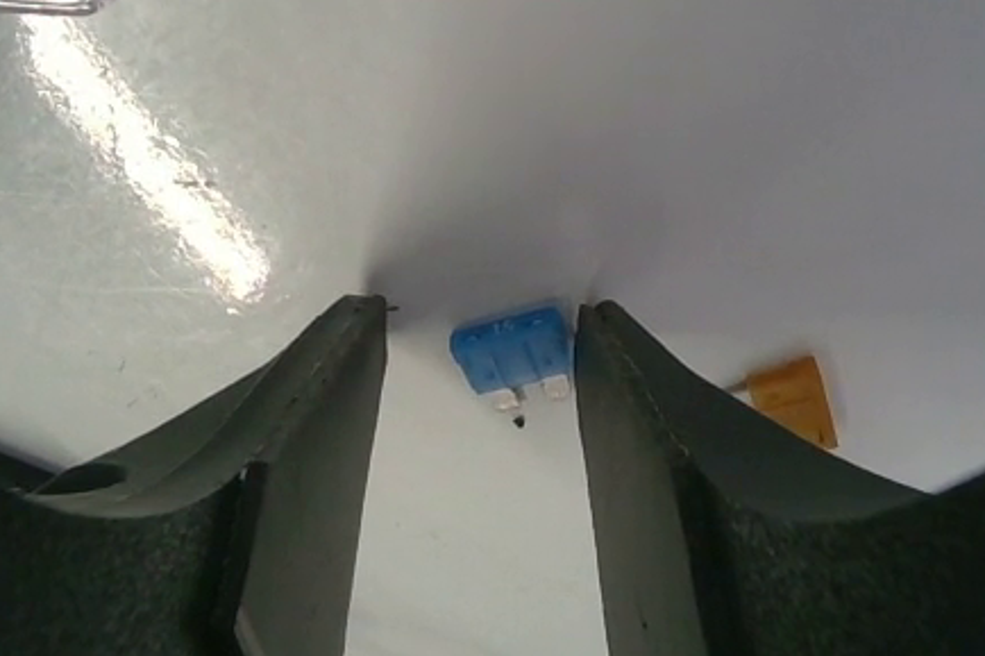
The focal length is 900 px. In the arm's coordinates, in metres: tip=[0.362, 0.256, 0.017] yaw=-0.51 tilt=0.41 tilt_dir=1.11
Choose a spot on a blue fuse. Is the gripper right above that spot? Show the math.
Blue fuse: pixel (511, 350)
Where the gripper would land: (462, 301)
Offset right in the picture ≈ 0.008 m
Offset up in the picture ≈ -0.008 m
Picture right, in the arm's axes = (cos(yaw), sin(yaw)) = (cos(-0.51), sin(-0.51)) = (0.873, -0.488)
Picture up, in the arm's axes = (-sin(yaw), cos(yaw)) = (0.488, 0.873)
Move = offset right · picture right + offset up · picture up = 0.008 · (0.873, -0.488) + (-0.008) · (0.488, 0.873) = (0.003, -0.011) m
New position = tip + move = (0.362, 0.256) + (0.003, -0.011) = (0.365, 0.245) m
Length of the move = √(0.003² + (-0.011)²) = 0.011 m
Lined up (within 0.02 m)? 0.011 < 0.02, so yes
